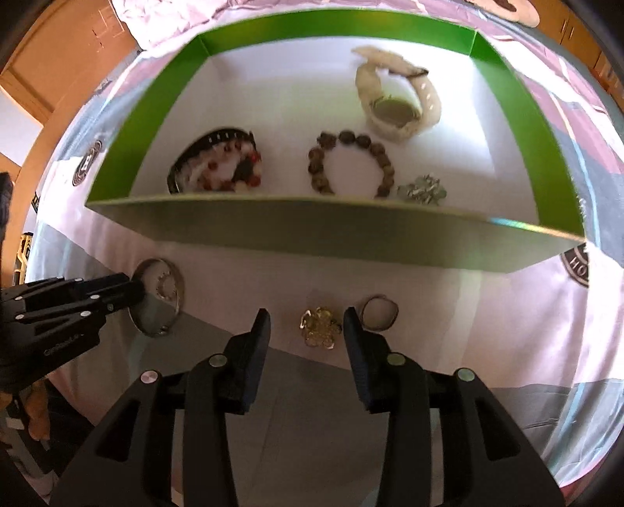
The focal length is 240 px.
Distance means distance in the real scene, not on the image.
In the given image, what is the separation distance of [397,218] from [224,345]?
0.405 ft

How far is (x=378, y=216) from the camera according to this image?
7.5cm

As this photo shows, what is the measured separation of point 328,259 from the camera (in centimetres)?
14.0

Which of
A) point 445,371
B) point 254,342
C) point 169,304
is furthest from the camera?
point 169,304

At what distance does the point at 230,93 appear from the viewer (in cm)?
19.7

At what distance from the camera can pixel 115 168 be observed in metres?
0.12

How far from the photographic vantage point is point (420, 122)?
122 millimetres

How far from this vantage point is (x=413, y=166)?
14.6cm

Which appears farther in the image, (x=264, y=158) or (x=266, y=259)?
(x=264, y=158)

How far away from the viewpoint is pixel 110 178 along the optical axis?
11.5cm

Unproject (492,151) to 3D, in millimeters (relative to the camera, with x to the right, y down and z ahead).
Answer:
(146, -82, 135)

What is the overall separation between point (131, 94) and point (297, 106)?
346mm

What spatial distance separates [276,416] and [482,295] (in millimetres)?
145

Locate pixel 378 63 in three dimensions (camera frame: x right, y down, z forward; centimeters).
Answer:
(4.3, -11.7, 10.8)

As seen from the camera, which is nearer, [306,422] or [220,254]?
[306,422]

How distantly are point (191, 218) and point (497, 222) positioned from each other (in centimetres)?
12.4

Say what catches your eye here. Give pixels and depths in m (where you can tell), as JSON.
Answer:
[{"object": "silver charm", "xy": [423, 190], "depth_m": 0.124}, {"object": "white watch", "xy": [394, 105], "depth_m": 0.143}, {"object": "brown bead bracelet", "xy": [351, 164]}, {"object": "green box", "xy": [312, 230], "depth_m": 0.098}, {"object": "gold brooch", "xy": [320, 327], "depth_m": 0.127}, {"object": "dark ring", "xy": [378, 312]}]

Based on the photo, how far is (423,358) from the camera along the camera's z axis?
0.12 meters
